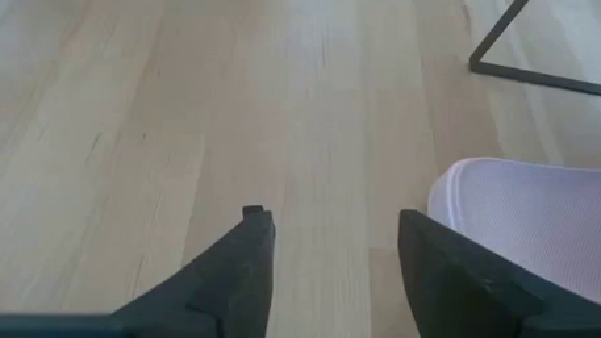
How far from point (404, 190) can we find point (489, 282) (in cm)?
17.9

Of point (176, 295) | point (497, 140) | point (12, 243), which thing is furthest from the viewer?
point (497, 140)

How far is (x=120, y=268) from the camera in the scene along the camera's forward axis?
19.1 centimetres

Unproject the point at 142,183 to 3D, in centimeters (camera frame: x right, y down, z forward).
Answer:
(-8.1, 0.7, 21.6)

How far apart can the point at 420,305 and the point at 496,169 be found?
0.175 m

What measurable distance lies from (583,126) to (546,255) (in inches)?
5.43

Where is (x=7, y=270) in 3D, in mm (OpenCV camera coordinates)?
(-127, 44, 181)

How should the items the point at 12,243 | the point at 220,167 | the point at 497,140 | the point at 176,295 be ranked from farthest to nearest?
the point at 497,140, the point at 220,167, the point at 12,243, the point at 176,295

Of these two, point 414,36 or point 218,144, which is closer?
point 218,144

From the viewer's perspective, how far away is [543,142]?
0.293m

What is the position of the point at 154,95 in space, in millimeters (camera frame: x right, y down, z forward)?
(-86, -43, 249)

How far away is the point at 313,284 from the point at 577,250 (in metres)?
0.148

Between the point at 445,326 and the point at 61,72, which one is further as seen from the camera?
the point at 61,72

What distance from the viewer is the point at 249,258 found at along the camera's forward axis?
8.0cm

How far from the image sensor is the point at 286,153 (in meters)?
0.245

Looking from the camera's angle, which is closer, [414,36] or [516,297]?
[516,297]

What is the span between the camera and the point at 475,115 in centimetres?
29.5

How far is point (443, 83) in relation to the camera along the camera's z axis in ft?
1.007

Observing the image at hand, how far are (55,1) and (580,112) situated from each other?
37.8 cm

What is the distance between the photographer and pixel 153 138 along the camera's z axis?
0.763 ft

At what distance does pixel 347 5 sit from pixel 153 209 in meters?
0.225

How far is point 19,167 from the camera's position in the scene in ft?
0.680

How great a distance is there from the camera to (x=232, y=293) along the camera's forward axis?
6.8cm
